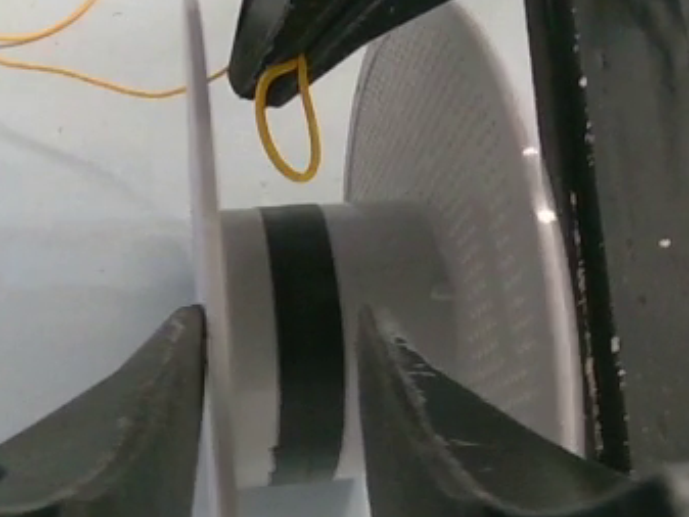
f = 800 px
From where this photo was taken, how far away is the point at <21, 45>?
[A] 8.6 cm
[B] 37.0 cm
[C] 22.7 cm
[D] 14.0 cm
B

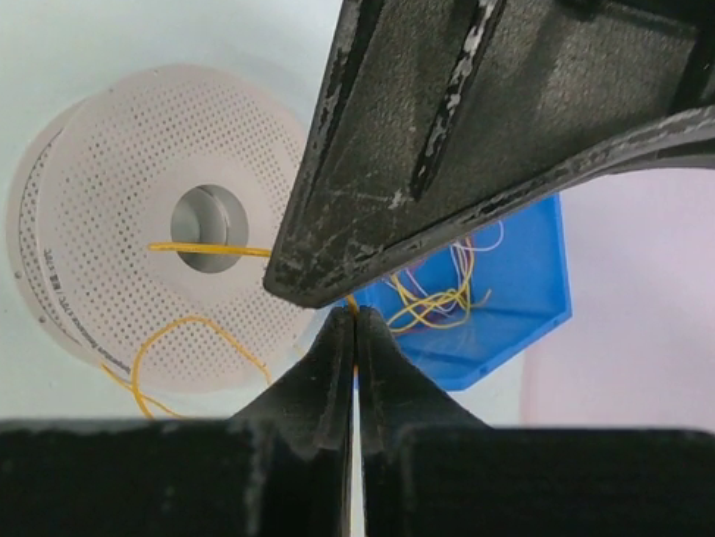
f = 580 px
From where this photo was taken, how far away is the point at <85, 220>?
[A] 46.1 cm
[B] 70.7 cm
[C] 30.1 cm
C

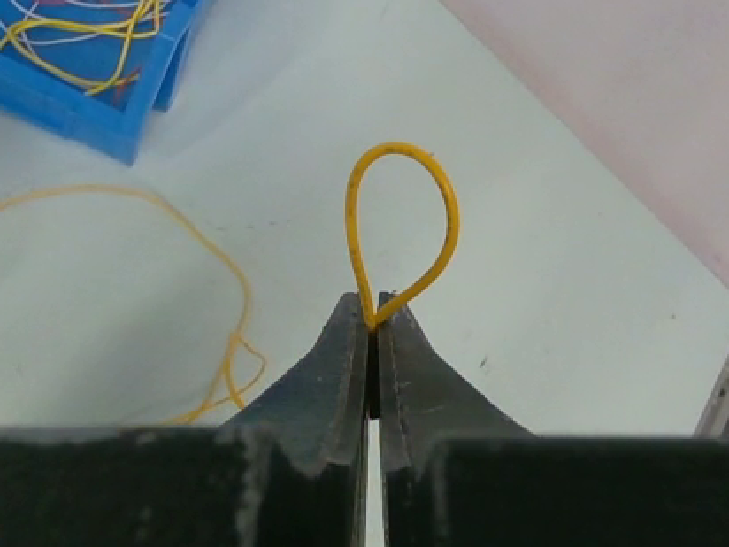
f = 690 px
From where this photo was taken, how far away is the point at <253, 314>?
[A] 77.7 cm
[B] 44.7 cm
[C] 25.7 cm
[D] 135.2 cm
B

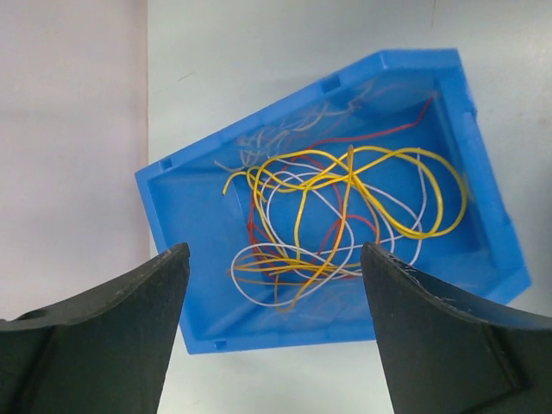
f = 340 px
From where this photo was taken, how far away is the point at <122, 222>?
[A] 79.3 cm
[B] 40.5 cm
B

